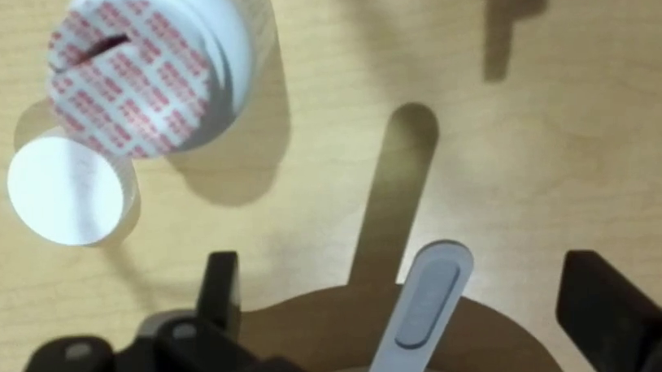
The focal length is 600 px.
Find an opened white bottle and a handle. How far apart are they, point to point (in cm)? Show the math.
Opened white bottle: at (150, 67), depth ≈ 13.1 cm
Handle: at (421, 310), depth ≈ 19.8 cm
Offset in the image plane ≈ 9.8 cm
Depth offset = 19.8 − 13.1 = 6.7 cm
Distance = √(offset in the image plane² + depth offset²) = √(9.8² + 6.7²) = 11.9 cm
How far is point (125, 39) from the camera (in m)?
0.13
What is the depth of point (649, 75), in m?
0.21
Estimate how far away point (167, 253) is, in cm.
24.9
